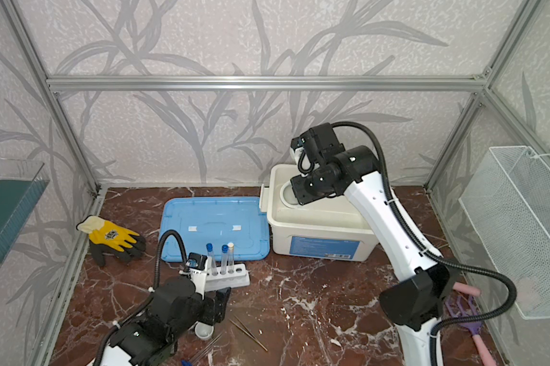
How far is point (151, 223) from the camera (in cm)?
114.1
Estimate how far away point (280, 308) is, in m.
0.958
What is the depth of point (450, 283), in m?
0.561
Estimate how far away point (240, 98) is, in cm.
104.0
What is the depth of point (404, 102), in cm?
105.6
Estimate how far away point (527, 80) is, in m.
0.864
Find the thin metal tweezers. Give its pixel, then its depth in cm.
(245, 329), 90.3 cm
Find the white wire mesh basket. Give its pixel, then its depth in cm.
(547, 253), 65.2 cm
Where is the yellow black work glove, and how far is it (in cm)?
(107, 240), 106.7 cm
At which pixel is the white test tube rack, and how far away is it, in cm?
(228, 276), 97.2 cm
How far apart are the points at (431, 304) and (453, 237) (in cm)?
69.2
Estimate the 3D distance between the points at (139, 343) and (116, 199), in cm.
75.1
